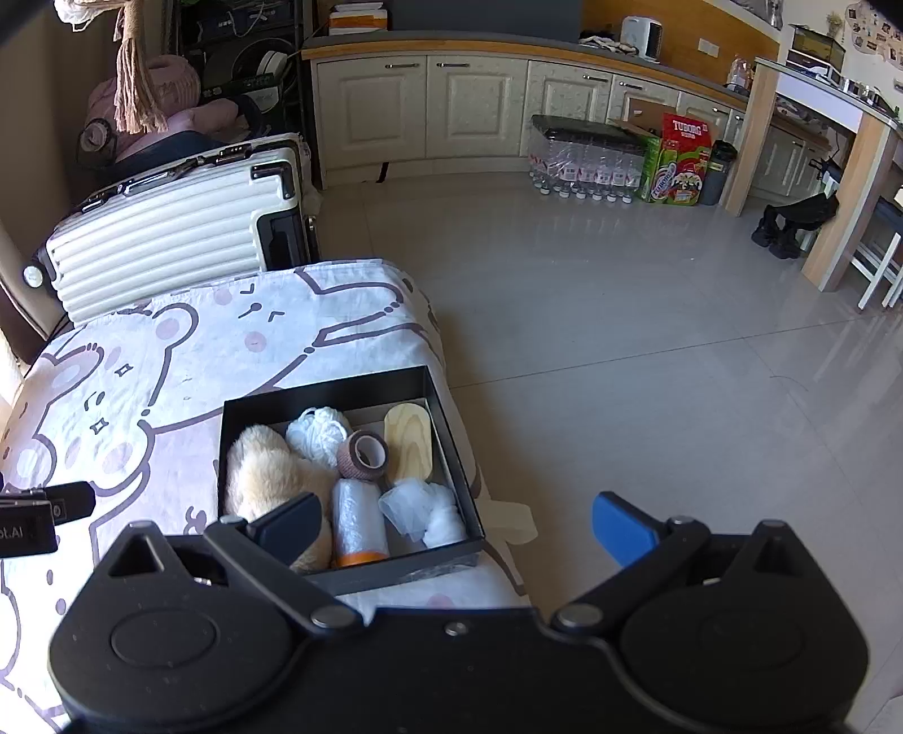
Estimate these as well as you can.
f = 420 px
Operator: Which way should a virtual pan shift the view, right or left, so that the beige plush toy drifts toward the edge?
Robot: right
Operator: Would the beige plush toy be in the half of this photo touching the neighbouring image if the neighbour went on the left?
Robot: yes
